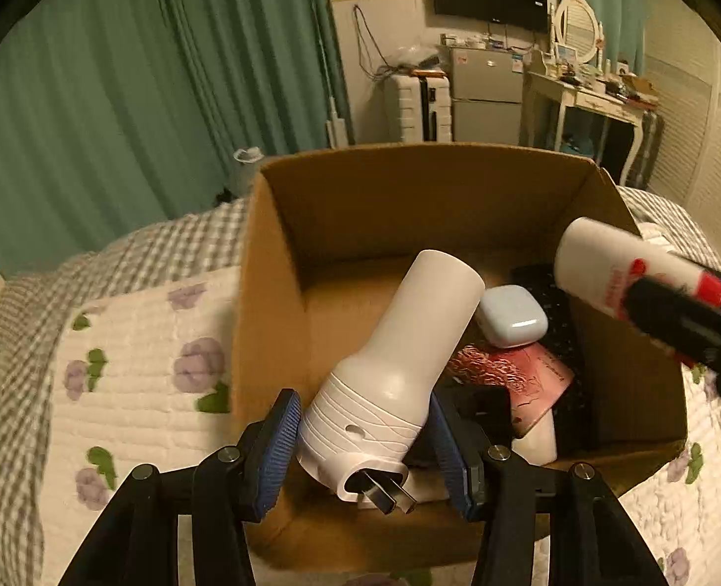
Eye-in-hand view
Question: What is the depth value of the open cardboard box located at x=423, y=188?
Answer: Approx. 18.8 centimeters

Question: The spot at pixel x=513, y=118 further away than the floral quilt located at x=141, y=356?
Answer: Yes

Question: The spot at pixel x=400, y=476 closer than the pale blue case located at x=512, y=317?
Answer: Yes

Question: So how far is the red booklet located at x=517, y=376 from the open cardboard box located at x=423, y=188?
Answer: Approx. 13.2 centimeters

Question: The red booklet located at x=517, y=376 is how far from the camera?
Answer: Approx. 16.1 centimeters

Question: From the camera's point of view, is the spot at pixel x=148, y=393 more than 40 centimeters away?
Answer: No

